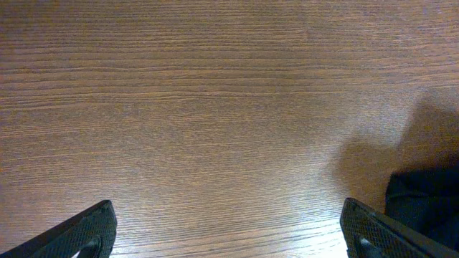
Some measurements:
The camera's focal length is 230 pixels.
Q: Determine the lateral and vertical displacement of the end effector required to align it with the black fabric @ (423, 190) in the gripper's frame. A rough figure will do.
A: You'd move 21 centimeters right and 10 centimeters down.
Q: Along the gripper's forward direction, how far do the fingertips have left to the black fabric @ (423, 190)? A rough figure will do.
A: 12 centimeters in the pointing direction.
